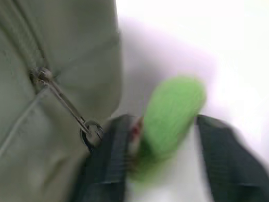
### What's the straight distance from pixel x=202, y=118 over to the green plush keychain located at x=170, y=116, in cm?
~1.3cm

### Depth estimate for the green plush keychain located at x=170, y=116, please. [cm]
~8.7cm

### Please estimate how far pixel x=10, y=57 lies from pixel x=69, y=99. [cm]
~3.1cm

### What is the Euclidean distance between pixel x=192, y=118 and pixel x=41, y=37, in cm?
~6.8cm

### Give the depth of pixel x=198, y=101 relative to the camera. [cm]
~9.3cm

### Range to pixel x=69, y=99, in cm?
~9.5cm

